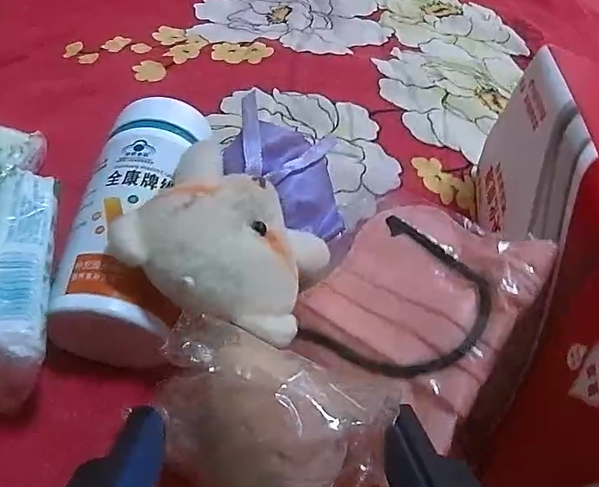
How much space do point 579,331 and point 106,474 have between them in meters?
0.12

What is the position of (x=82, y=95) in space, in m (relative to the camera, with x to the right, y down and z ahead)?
(-0.132, -0.094, 0.267)

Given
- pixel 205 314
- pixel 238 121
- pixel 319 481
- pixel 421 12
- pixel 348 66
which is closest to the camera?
pixel 319 481

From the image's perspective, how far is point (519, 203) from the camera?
0.564 ft

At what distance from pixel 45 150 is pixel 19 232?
0.10 meters

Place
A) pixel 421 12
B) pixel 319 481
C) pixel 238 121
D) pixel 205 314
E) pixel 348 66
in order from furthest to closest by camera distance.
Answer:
pixel 421 12 → pixel 348 66 → pixel 238 121 → pixel 205 314 → pixel 319 481

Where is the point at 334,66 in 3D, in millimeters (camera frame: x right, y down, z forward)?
(23, -113, 295)

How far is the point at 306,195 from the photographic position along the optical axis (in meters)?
0.18

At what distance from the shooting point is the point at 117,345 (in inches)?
5.94

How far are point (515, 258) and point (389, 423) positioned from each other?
69 mm

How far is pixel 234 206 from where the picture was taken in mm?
143

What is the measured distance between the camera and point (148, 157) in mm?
178

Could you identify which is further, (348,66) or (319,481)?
(348,66)

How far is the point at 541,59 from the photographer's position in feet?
0.59

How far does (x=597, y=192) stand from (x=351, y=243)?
0.09 meters

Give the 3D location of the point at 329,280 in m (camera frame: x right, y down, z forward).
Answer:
(0.011, 0.013, 0.174)

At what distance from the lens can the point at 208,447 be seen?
110mm

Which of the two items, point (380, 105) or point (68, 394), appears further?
point (380, 105)

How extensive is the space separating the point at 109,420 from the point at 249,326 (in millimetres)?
60

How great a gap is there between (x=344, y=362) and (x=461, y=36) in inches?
12.81

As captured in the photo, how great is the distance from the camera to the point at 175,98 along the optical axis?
269mm

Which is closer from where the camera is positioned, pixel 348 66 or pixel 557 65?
pixel 557 65

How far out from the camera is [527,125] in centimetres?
17.9
